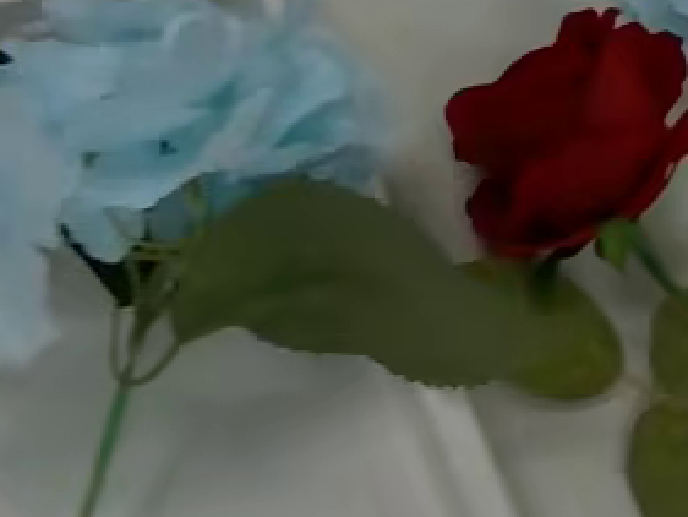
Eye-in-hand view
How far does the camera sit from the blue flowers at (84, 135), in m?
0.221 metres, roughly.
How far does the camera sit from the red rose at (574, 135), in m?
0.293 metres, roughly.
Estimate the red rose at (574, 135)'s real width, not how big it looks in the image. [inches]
About 2.4 inches, judging by the image.
